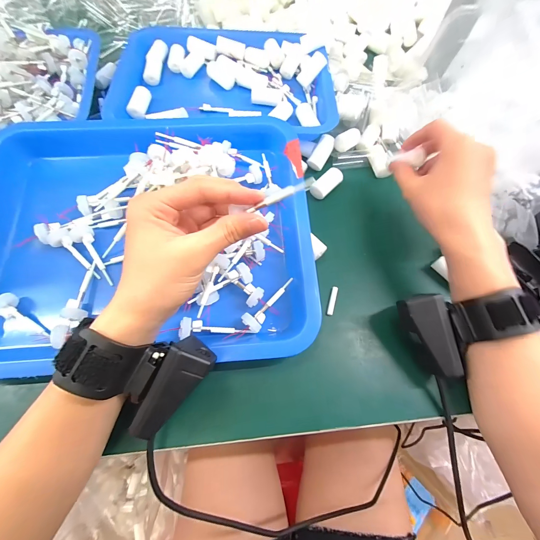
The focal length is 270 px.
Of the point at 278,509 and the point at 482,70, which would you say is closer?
the point at 482,70

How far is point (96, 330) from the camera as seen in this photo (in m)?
0.163

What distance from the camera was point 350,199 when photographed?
0.335 meters

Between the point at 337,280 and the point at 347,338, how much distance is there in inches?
2.38

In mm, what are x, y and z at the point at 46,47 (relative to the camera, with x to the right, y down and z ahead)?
(-298, -297, 356)

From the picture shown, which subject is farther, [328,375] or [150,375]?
[328,375]

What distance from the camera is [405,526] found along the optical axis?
345mm

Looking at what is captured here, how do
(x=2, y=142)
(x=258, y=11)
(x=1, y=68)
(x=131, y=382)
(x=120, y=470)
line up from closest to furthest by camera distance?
(x=131, y=382) → (x=2, y=142) → (x=1, y=68) → (x=258, y=11) → (x=120, y=470)

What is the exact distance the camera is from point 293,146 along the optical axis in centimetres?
29.4

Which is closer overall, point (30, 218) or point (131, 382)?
point (131, 382)

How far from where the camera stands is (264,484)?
0.362 metres

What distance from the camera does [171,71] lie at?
38.2 centimetres

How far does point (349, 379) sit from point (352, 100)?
13.79 inches

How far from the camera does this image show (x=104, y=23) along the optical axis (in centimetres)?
46.5

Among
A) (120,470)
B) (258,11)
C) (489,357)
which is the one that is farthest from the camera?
(120,470)

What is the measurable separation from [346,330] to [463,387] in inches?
4.34

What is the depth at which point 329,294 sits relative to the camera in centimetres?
27.6

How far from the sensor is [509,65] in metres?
0.311

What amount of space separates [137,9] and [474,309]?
2.236 ft

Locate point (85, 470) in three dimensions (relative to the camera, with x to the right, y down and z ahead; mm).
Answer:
(-129, 141, 187)

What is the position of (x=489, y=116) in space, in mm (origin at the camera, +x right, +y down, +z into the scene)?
(256, -179, 311)

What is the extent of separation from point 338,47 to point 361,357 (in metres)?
0.482

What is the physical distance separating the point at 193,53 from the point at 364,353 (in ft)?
1.537
